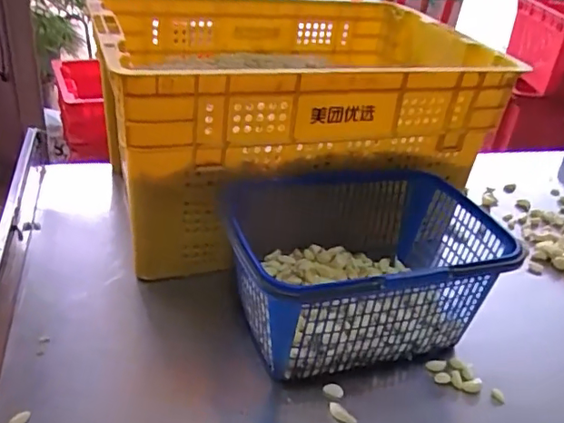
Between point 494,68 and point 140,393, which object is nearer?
point 140,393

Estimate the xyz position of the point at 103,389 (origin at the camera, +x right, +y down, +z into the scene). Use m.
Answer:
(-0.216, 0.217, 0.651)

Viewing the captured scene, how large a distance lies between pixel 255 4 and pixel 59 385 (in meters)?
0.73

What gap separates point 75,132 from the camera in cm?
183.6

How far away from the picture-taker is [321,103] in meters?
0.69

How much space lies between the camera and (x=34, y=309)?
2.302 ft

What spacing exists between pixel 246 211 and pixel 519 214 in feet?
1.80

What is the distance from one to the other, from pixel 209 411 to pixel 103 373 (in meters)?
0.14

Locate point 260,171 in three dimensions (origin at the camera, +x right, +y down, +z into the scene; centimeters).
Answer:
(-2.9, -5.4, 72.1)

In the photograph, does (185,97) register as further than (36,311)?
No

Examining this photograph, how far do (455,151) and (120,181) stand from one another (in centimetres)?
57.8

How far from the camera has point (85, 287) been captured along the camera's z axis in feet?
2.49

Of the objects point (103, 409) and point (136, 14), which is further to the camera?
point (136, 14)

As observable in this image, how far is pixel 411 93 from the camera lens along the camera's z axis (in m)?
0.74

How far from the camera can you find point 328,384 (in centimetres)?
62.7

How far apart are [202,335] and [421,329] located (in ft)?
0.93

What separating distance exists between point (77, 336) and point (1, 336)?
113 mm

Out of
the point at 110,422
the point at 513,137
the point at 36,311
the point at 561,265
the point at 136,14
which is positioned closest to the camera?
the point at 110,422

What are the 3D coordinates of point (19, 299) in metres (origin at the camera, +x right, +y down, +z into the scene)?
(-0.342, 0.114, 0.697)

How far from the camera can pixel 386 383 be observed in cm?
66.2

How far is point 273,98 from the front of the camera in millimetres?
669

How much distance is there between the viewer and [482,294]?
655mm

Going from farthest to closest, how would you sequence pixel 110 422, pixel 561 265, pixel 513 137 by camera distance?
pixel 513 137
pixel 561 265
pixel 110 422
